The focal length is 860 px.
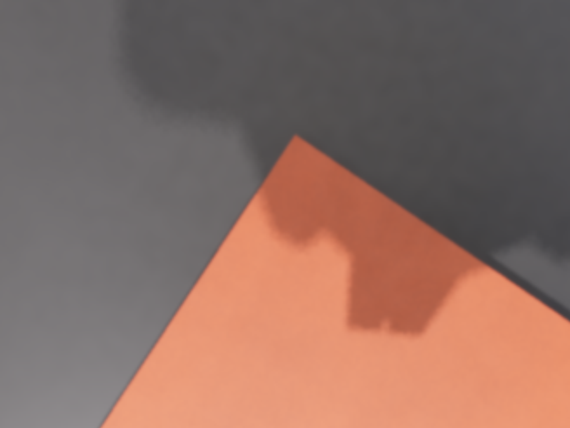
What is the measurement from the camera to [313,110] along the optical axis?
0.14m

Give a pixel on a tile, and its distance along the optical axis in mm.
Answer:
(360, 394), 138 mm

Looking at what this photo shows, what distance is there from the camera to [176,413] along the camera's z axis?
0.14 metres

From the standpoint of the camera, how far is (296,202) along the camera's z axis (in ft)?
0.45

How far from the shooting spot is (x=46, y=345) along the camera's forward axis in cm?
14.6
